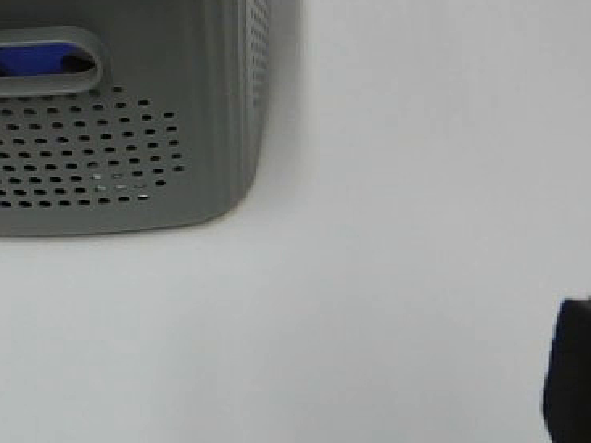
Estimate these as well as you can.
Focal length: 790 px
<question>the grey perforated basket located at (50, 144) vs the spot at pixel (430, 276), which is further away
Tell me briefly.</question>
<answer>The spot at pixel (430, 276), by depth.</answer>
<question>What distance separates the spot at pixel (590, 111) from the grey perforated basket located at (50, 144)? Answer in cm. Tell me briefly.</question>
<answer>~32.4 centimetres</answer>
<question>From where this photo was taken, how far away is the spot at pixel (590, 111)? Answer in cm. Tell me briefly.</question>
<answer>Depth: 49.8 centimetres.</answer>
